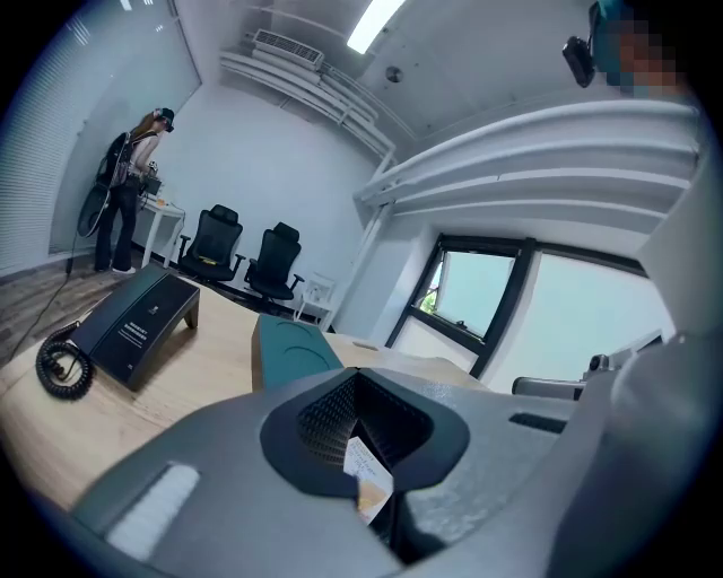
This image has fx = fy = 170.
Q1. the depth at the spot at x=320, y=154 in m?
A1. about 2.00 m

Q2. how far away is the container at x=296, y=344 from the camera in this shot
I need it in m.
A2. about 0.31 m

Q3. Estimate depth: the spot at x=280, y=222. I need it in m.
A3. about 1.94 m

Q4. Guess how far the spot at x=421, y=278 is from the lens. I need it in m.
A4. about 1.73 m

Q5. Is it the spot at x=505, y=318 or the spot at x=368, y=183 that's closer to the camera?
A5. the spot at x=505, y=318

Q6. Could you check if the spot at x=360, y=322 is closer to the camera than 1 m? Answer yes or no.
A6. no

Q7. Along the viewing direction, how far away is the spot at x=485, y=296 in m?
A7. about 1.34 m

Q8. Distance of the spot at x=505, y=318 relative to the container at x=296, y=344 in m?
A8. about 1.28 m

